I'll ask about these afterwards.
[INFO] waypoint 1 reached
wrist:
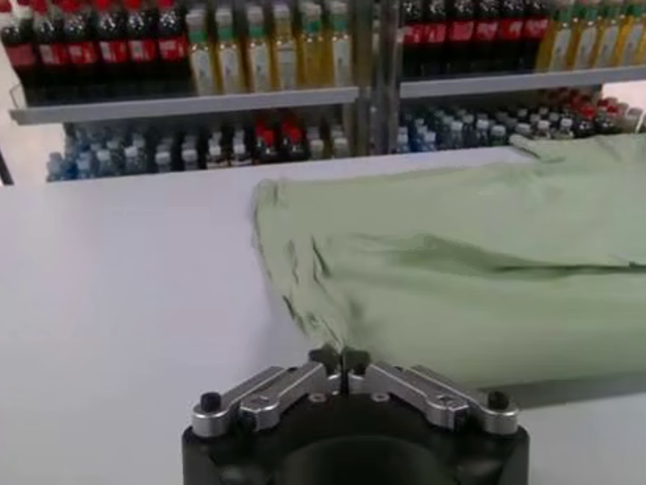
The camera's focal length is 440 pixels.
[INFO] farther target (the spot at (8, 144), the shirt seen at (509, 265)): the spot at (8, 144)
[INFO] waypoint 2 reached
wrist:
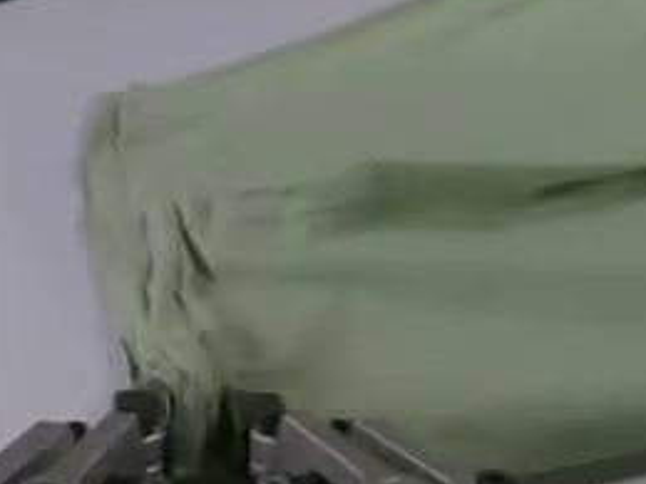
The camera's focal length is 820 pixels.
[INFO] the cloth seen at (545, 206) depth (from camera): 331 mm
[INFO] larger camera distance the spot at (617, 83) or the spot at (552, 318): the spot at (617, 83)
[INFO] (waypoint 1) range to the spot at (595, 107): 1356 mm
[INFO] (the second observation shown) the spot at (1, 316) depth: 347 mm
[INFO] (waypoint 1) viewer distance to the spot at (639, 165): 494 mm
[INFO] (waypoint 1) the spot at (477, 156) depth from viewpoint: 529 mm
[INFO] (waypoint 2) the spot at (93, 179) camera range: 396 mm
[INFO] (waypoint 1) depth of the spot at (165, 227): 397 mm
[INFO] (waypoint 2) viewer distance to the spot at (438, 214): 333 mm
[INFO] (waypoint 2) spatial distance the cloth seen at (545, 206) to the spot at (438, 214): 38 mm
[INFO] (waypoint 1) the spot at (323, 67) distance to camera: 1145 mm
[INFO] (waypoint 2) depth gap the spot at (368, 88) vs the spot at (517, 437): 158 mm
